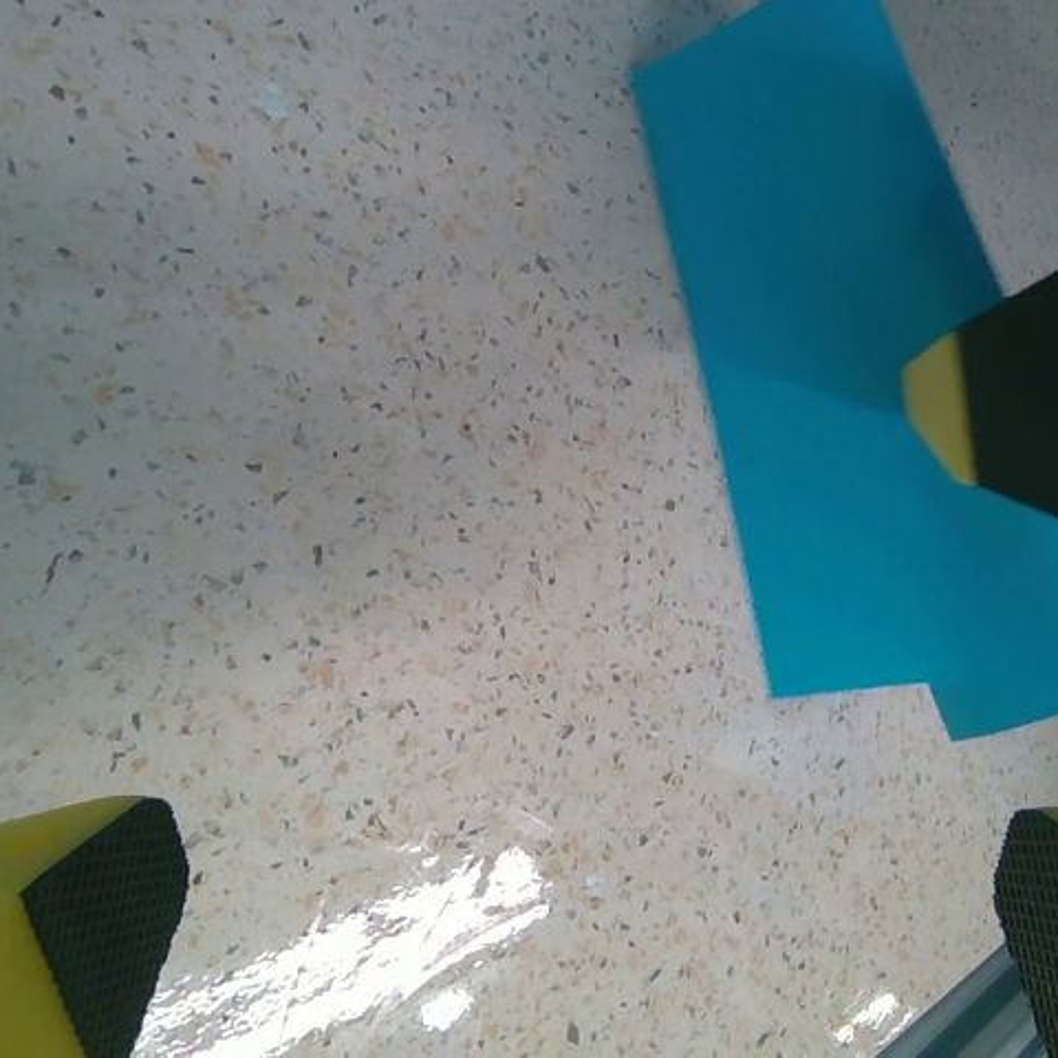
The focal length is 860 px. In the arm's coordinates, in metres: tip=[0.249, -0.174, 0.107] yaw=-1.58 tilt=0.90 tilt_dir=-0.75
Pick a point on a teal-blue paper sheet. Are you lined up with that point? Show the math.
Teal-blue paper sheet: at (829, 254)
Spot straight below the gripper: (267, 755)
Error right in the image ≈ 0.129 m
Error up in the image ≈ 0.127 m
Image right, in the arm's axes = (cos(yaw), sin(yaw)) = (cos(-1.58), sin(-1.58)) = (-0.009, -1.000)
Image up, in the arm's axes = (-sin(yaw), cos(yaw)) = (1.000, -0.009)
Move = error right × image right + error up × image up = 0.129 × (-0.009, -1.000) + 0.127 × (1.000, -0.009) = (0.126, -0.130) m
Target = tip + move = (0.249, -0.174) + (0.126, -0.130) = (0.375, -0.304) m
Distance to move = √(0.126² + (-0.130)²) = 0.181 m
Lined up (within 0.02 m)? 0.181 ≥ 0.02, so no
